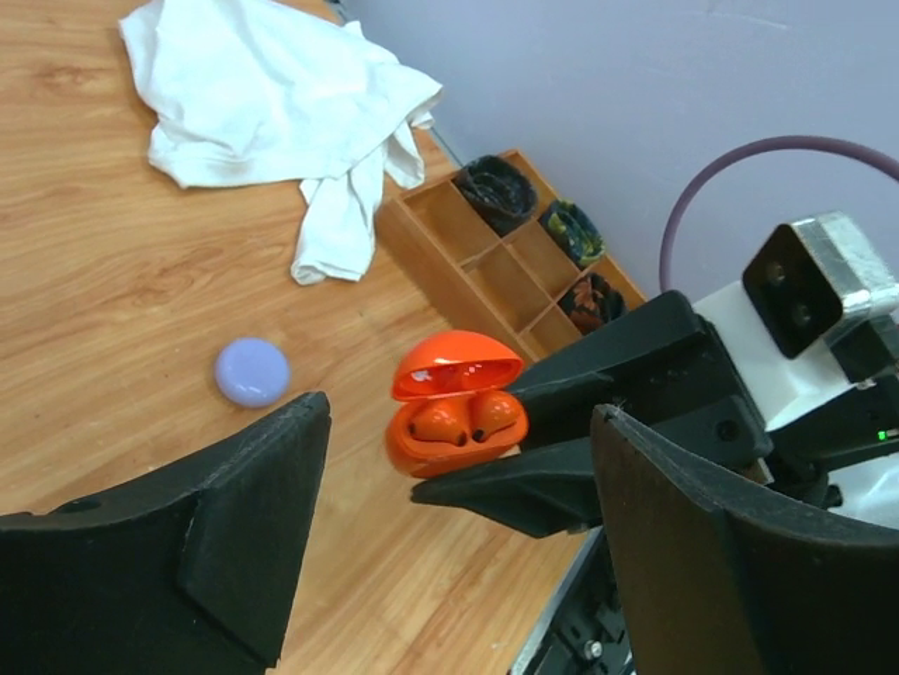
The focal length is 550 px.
Prompt: How far in front of the tool tip does the orange charging case @ (457, 364) sit along the gripper's axis, ignoring sideways offset?
Response: 2.4 cm

Prompt: What's the forward offset of the orange earbud @ (495, 408) from the fingertips along the tool axis?
Response: 1.7 cm

Prompt: how much do we shift the wrist sideways to center the fingers on the orange earbud @ (495, 408)
Response: Right 1.2 cm

